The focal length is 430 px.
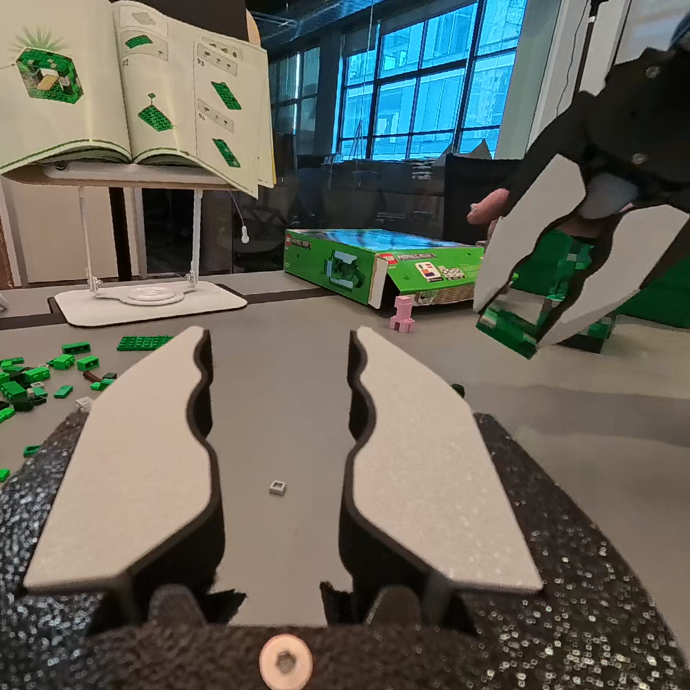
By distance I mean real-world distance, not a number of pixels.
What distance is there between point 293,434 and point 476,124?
5.25 m

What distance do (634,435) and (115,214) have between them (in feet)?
5.41

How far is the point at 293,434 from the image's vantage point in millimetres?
298

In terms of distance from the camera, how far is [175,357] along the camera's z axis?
10.5 cm

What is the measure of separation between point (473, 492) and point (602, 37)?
16.336ft

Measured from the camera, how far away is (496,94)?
4.63 m

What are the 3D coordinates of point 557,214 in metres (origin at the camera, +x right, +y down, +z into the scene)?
(0.113, -0.070, 0.262)

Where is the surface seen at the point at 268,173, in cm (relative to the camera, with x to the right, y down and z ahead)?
(-10.7, -22.7, 58.1)

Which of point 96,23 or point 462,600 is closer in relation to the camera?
point 462,600

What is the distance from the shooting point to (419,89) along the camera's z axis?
16.989 ft

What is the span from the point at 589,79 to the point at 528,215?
465.2 centimetres

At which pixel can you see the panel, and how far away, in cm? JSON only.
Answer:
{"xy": [506, 329], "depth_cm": 24.8}

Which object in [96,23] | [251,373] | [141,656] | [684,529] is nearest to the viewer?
[141,656]

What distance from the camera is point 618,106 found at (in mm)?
252

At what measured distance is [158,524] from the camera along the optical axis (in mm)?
64

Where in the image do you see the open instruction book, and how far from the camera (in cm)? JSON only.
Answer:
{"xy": [99, 86], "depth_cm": 42.6}

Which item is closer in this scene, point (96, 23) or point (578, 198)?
point (578, 198)

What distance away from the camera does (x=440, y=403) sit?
0.326 feet

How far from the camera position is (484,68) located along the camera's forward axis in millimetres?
4670
